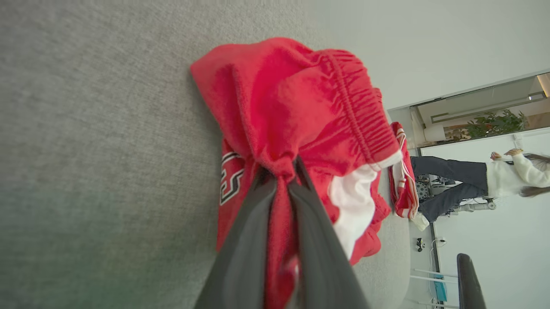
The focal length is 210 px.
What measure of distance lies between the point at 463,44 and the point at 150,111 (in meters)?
0.94

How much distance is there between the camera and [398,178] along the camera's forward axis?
0.37 metres

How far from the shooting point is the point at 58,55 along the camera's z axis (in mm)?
70

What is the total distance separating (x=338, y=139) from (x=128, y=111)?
0.317ft

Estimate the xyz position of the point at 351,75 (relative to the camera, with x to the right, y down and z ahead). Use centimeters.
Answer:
(4.0, -3.7, 10.9)

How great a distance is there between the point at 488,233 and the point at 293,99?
3.66m

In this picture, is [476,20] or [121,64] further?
[476,20]

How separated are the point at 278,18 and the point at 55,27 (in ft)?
0.53

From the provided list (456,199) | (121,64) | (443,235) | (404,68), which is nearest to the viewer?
(121,64)

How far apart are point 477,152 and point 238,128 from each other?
393.0 centimetres

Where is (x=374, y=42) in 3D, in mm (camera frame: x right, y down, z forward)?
(329, -344, 680)

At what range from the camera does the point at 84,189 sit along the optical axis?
0.231 ft

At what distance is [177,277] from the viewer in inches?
3.51

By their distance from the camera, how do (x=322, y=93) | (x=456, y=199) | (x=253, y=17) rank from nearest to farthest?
(x=322, y=93) < (x=253, y=17) < (x=456, y=199)

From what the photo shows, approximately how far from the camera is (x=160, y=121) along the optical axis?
3.66 inches

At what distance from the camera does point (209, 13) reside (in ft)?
0.41

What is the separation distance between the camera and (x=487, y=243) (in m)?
2.40

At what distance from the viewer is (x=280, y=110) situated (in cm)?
9.4

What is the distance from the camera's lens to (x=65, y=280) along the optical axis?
6.3 cm

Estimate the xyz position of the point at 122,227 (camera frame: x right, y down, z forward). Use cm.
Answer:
(-5.8, 3.1, 7.7)

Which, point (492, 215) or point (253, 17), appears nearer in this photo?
point (253, 17)

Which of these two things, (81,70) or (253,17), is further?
(253,17)

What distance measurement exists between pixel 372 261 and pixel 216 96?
0.29 meters
